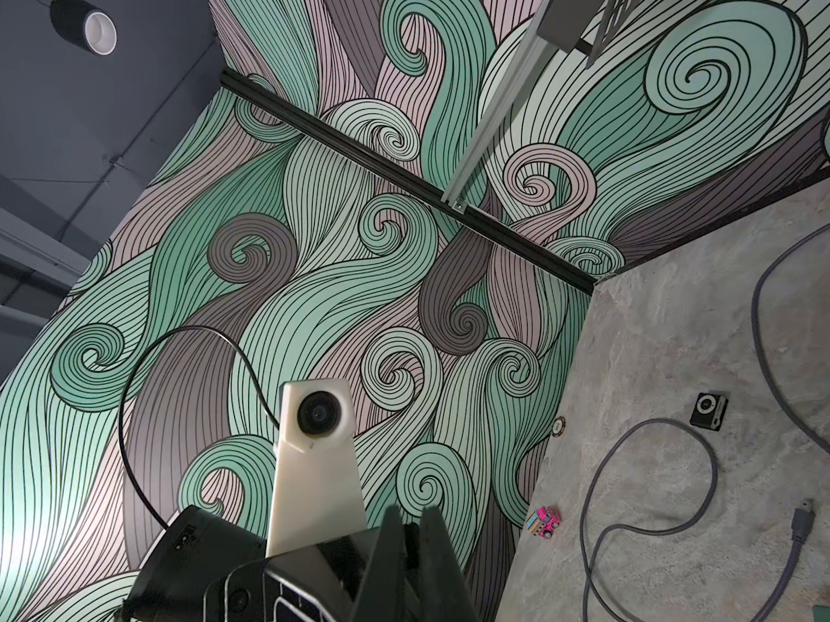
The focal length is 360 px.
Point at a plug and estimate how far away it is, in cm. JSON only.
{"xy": [803, 522], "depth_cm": 31.3}
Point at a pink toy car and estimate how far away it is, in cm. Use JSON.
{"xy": [544, 522], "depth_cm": 59.8}
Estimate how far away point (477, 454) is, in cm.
75.2
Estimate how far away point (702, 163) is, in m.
0.528
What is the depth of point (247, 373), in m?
0.689
